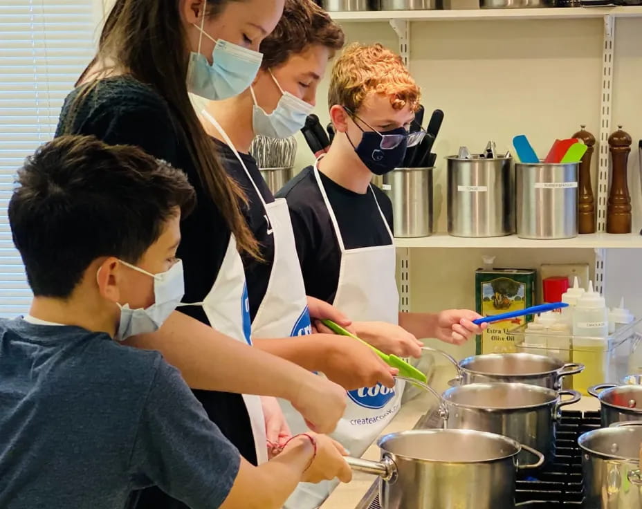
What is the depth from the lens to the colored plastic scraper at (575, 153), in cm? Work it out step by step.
Opposite edges: (581, 141), (567, 163)
True span across the line of sight ≈ 6.8 cm
Span in the image = √((581 - 567)² + (163 - 141)²) = 26 px
Focal length ≈ 880 px
Distance = focal length × true span / span in the image = 880 × 6.8 / 26 = 230.2 cm
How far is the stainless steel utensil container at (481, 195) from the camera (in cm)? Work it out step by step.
Opposite edges: (480, 153), (479, 237)
True span across the line of sight ≈ 22.4 cm
Span in the image = √((480 - 479)² + (237 - 153)²) = 84 px
Distance = focal length × true span / span in the image = 880 × 22.4 / 84 = 234.7 cm
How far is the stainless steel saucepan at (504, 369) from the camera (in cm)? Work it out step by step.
Opposite edges: (446, 358), (584, 367)
True span across the line of sight ≈ 26.6 cm
Span in the image = √((584 - 446)² + (367 - 358)²) = 138 px
Distance = focal length × true span / span in the image = 880 × 26.6 / 138 = 169.6 cm
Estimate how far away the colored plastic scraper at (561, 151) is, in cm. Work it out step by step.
Opposite edges: (572, 137), (547, 163)
True span across the line of sight ≈ 9.4 cm
Span in the image = √((572 - 547)² + (163 - 137)²) = 36 px
Distance = focal length × true span / span in the image = 880 × 9.4 / 36 = 229.8 cm
